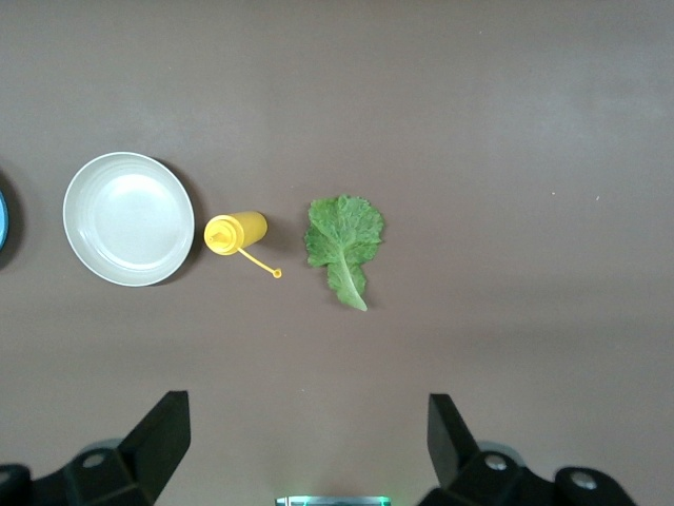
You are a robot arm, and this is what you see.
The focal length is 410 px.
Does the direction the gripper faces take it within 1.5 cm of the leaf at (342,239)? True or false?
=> false
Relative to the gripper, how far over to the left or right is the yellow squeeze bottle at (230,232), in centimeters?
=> left 11.3 cm
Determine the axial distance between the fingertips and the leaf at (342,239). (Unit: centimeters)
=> 43.7 cm
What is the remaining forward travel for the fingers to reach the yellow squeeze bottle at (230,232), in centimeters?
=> 31.8 cm
